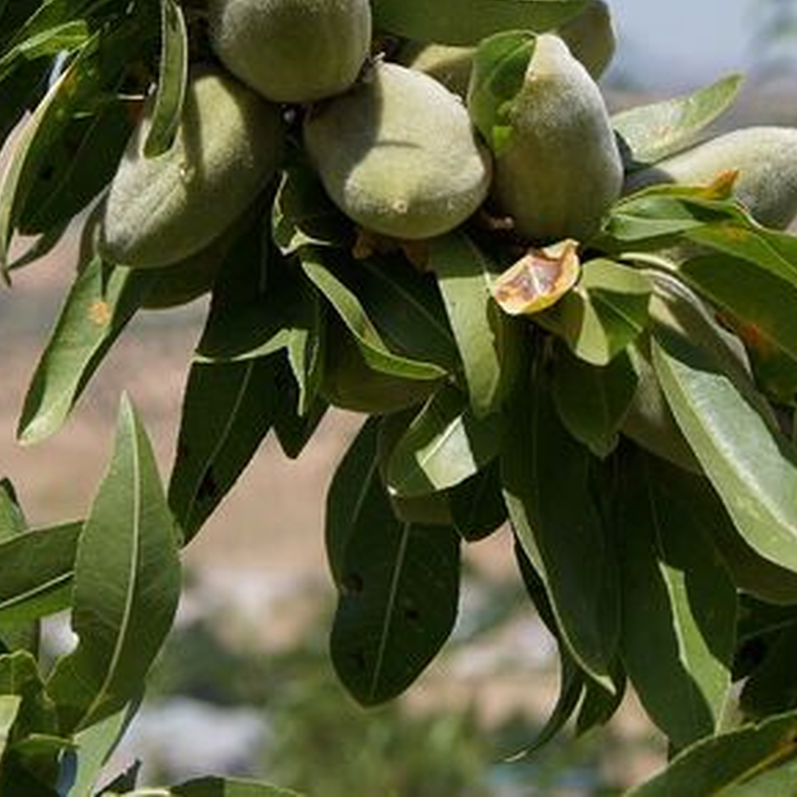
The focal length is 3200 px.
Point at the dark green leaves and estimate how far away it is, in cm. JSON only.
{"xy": [119, 584], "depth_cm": 53.9}
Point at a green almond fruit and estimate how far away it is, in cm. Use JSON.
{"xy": [559, 152], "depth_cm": 56.0}
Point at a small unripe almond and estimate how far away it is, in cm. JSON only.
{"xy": [292, 12], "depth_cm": 55.3}
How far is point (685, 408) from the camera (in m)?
0.549
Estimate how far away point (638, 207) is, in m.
0.566
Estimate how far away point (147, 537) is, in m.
0.536
